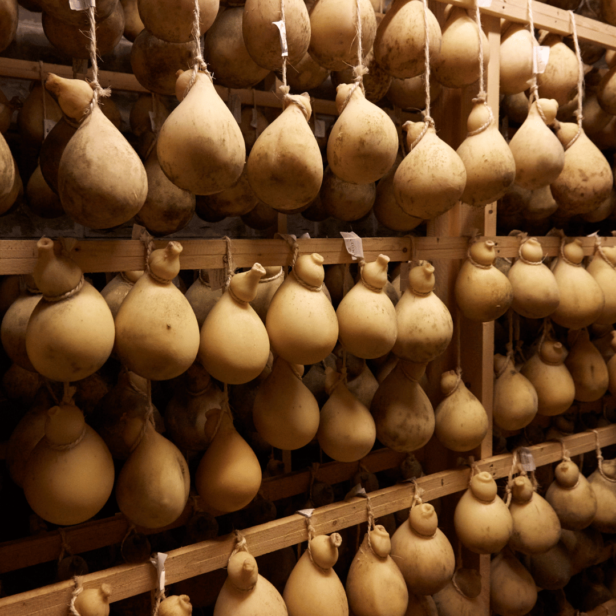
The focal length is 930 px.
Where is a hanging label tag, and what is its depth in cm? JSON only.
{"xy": [282, 37], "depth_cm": 152.5}
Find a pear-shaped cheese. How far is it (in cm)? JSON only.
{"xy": [202, 141], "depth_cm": 144.0}
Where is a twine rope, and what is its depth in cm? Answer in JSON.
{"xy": [579, 82], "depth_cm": 200.7}
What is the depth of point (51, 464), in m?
1.450
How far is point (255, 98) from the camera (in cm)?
190.6
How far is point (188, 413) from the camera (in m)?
1.704
